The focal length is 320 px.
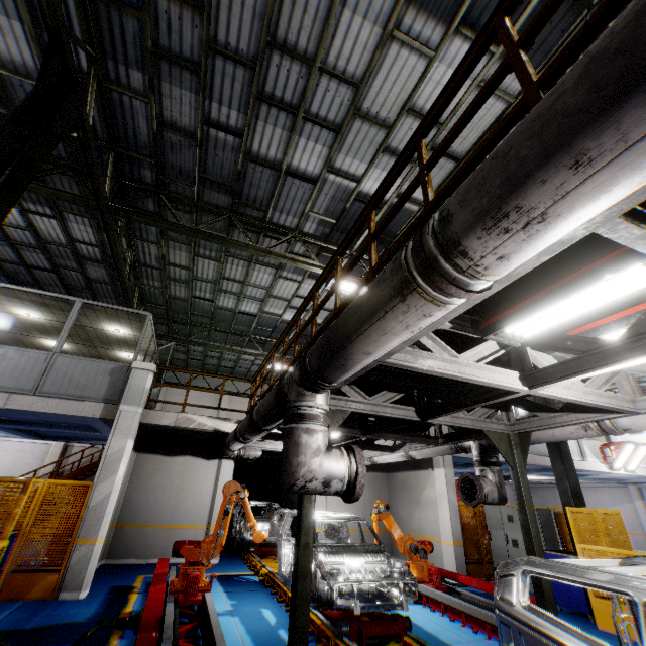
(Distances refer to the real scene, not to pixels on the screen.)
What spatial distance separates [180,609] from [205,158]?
955 centimetres

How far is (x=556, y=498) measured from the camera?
25.2 m

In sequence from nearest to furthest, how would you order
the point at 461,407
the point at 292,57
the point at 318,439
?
the point at 318,439, the point at 461,407, the point at 292,57

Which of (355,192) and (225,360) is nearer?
(355,192)

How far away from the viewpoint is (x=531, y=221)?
4.32ft

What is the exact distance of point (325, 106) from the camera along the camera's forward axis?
21.5 feet

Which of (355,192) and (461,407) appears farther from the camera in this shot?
(355,192)

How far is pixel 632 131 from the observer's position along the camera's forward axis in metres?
1.00

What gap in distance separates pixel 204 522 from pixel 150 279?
9141 millimetres

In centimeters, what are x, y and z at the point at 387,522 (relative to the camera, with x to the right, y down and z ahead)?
(179, 555, 900)

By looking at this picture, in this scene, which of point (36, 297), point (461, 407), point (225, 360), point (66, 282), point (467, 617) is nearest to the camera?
point (461, 407)

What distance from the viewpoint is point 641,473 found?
1593cm

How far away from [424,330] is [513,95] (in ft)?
21.2

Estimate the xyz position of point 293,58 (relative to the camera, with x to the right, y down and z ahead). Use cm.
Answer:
(-53, -475, 579)

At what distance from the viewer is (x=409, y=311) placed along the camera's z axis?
2.00 metres

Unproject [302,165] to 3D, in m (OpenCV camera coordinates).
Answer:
(-0.50, -3.79, 7.75)

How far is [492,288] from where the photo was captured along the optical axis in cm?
199

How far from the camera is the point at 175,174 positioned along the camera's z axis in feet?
26.7

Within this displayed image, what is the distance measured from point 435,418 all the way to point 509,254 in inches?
167

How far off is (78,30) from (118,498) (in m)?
12.1

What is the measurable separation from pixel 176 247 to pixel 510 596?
11.2m

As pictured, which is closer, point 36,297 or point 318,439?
point 318,439

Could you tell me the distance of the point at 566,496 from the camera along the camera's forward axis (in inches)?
364
